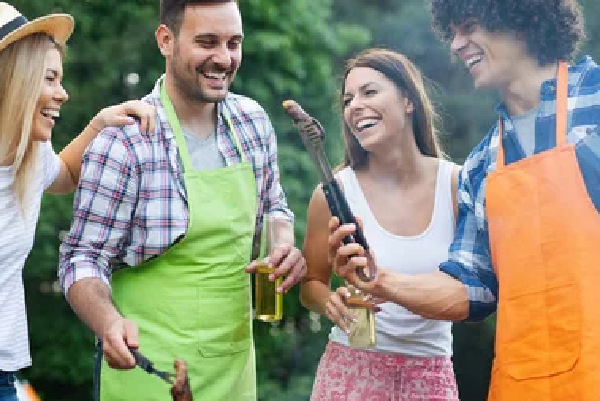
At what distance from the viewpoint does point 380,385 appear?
3.65 m

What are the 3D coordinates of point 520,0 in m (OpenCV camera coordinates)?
(0.59, -0.54, 3.14)

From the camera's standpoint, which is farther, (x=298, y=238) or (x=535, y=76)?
(x=298, y=238)

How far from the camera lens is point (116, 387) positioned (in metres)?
3.45

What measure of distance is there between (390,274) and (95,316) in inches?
33.3

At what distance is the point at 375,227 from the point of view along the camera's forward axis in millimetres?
3778

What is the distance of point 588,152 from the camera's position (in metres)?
2.92

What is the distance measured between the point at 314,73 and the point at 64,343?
4090 millimetres

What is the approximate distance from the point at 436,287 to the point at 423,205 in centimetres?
64

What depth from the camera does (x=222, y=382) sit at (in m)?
3.49

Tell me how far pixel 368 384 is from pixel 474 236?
0.65 metres

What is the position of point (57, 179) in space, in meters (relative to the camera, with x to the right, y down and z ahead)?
(-0.75, -0.06, 3.51)

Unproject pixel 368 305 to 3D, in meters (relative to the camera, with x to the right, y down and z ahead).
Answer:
(0.20, 0.31, 3.38)

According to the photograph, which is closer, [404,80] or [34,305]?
[404,80]

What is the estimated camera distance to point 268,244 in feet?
11.2

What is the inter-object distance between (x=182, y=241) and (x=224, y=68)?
22.2 inches

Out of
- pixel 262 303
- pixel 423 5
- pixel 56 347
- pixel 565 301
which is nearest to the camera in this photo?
pixel 565 301

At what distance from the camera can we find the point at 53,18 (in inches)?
126

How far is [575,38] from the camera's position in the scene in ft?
10.4

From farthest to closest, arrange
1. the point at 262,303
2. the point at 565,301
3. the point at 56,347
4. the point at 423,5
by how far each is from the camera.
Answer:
the point at 423,5, the point at 56,347, the point at 262,303, the point at 565,301

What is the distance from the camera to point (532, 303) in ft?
9.67

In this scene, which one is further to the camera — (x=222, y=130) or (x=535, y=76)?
(x=222, y=130)

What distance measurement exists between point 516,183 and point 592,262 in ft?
1.04
